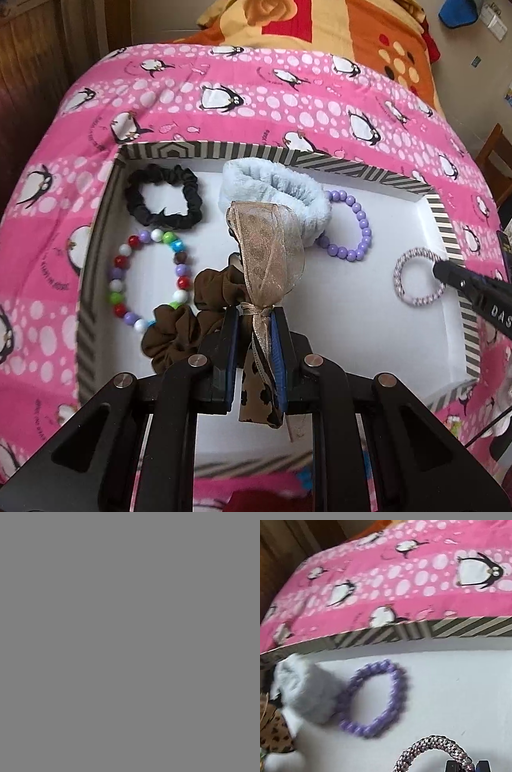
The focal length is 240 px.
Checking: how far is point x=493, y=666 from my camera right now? 172 millimetres.
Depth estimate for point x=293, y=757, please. 209 millimetres.
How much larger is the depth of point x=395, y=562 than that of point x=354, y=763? 151 millimetres.
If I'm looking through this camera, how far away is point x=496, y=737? 137 millimetres.
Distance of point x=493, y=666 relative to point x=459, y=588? 110 millimetres.
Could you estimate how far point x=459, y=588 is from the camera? 250 millimetres.
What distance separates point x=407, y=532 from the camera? 362 millimetres.
